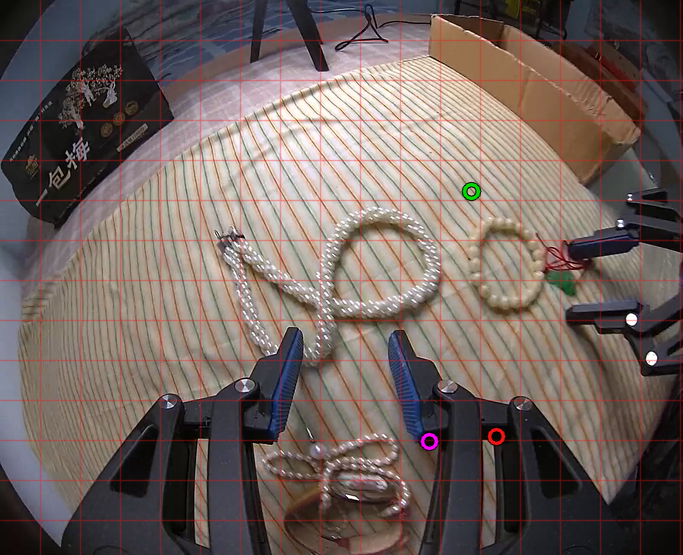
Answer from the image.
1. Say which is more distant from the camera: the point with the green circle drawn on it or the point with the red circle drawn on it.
the point with the green circle drawn on it
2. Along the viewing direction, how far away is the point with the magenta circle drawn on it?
about 6.4 centimeters
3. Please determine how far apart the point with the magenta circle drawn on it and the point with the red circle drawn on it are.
about 2.4 centimeters
